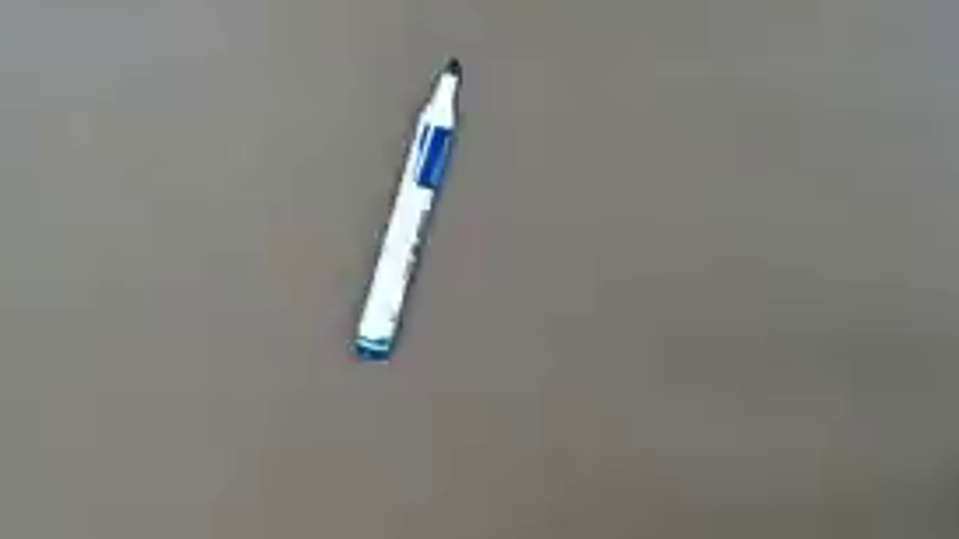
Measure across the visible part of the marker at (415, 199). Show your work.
Physical size ≈ 13.7 cm
Edges: (369, 357), (456, 61)
Apparent size = √((456 - 369)² + (357 - 61)²) = 309 px
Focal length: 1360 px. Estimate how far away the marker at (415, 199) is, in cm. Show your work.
Distance = focal length × physical size / apparent size = 1360 × 13.7 / 309 = 60.3 cm
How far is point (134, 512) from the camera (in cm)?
63.1
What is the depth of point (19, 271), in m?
0.623
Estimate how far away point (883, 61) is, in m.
0.597
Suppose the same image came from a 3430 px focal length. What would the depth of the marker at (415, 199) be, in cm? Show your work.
Distance = focal length × physical size / apparent size = 3430 × 13.7 / 309 = 152.1 cm
